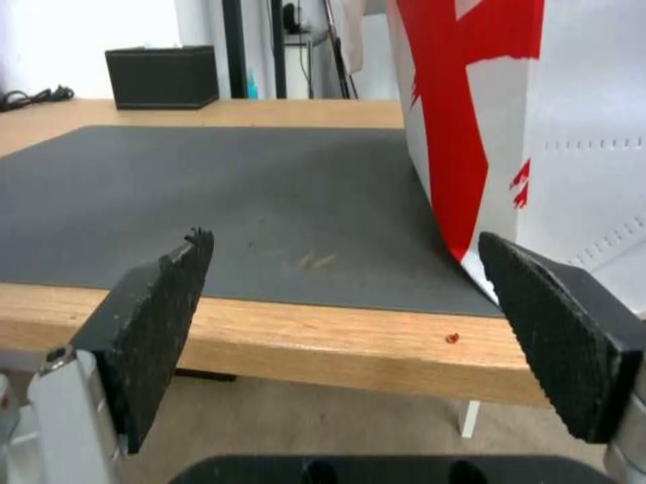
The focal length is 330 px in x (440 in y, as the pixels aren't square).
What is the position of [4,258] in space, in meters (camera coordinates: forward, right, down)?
(0.295, -0.292, 0.013)

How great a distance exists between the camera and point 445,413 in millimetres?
1089

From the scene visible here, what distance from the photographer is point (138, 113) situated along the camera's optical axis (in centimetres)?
73.5

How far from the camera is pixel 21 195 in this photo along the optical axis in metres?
0.390

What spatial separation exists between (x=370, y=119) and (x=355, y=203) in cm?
28.4

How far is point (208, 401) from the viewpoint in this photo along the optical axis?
1.142 metres

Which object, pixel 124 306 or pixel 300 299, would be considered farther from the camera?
pixel 300 299

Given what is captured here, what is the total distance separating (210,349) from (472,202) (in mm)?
205

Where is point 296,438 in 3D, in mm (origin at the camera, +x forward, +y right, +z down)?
(1034, -89, 474)

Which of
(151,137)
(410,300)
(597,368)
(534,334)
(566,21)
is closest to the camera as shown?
(597,368)

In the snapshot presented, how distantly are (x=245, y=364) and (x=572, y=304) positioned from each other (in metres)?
0.201

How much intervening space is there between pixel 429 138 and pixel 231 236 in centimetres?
19.2

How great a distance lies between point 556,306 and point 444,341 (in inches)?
5.44

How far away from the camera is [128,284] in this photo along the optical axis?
94mm

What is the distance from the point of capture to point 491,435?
3.397 ft

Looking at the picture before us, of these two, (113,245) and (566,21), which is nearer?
(566,21)

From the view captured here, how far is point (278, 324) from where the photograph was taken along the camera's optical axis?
23.6cm

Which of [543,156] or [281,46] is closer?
[543,156]

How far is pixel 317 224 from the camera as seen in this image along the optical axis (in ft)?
1.080

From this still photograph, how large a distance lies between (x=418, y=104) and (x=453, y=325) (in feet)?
0.460

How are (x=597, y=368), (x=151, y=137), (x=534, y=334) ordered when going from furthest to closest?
1. (x=151, y=137)
2. (x=534, y=334)
3. (x=597, y=368)

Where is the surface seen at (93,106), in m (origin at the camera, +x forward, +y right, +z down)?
(0.792, -0.566, -0.246)

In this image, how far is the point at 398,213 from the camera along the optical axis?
34.3 cm
